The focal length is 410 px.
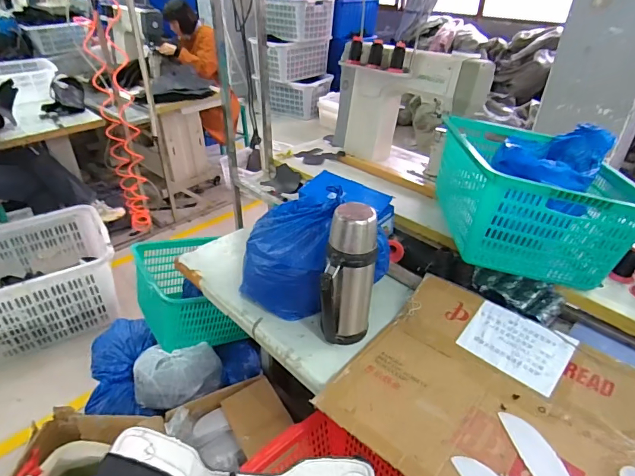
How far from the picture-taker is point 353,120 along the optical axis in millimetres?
1751

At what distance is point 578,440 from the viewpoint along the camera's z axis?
2.535 feet

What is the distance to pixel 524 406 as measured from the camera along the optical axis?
0.841m

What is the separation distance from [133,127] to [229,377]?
1.686 metres

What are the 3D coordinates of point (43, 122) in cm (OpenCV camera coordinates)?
(-154.8, -65.1, 233.2)

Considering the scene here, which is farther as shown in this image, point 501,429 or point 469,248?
point 469,248

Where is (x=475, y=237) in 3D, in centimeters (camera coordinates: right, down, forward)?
(38.0, -0.1, 99.2)

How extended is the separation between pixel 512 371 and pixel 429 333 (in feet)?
0.627

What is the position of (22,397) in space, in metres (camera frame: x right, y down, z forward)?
(-1.216, 0.656, 1.702)

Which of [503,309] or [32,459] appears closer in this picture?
[503,309]

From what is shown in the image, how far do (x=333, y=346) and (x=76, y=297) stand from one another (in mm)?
1395

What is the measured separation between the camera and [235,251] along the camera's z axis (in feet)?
4.324

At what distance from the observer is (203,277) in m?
1.188

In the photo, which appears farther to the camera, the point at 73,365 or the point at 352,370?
the point at 73,365

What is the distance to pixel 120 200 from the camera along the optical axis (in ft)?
8.589

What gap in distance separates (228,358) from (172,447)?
1.028 m

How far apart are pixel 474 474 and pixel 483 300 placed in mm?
430

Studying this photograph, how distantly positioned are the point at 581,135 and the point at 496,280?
55.4 centimetres

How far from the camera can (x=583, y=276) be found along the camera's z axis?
1024 mm

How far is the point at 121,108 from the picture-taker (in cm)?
228.0

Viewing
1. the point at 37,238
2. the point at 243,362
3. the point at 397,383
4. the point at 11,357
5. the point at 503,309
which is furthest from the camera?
the point at 37,238

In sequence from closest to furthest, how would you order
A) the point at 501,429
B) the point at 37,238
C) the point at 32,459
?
the point at 501,429
the point at 32,459
the point at 37,238

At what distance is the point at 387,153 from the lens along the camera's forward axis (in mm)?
1774
